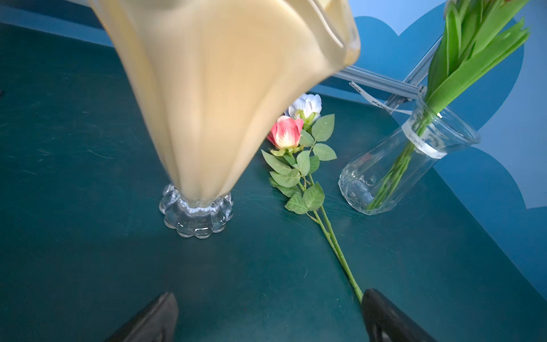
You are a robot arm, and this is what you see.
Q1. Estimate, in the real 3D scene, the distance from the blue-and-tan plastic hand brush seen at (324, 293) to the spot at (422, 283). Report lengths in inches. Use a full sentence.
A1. I can't see the blue-and-tan plastic hand brush here.

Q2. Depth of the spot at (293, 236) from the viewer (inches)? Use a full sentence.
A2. The camera sees the spot at (293, 236) at a depth of 10.8 in.

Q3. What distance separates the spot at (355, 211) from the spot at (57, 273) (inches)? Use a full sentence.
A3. The 3D distance between the spot at (355, 211) and the spot at (57, 273) comes to 15.2 in.

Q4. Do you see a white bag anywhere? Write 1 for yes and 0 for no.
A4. 0

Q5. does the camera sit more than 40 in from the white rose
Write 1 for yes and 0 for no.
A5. 0

